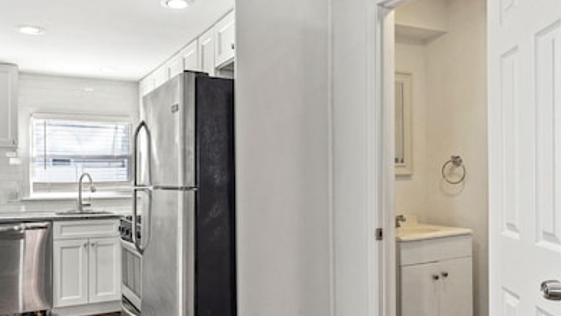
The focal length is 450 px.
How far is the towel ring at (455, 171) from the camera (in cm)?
330.7
